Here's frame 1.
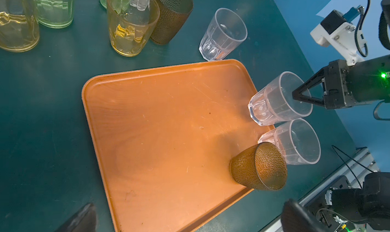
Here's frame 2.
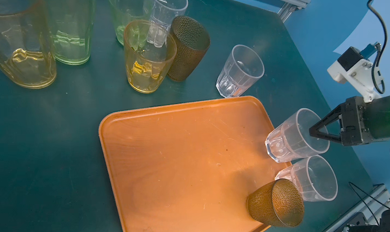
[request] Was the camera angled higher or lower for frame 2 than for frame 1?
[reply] higher
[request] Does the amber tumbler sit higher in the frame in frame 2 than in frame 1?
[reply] no
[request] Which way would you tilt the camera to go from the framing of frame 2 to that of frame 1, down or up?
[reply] down
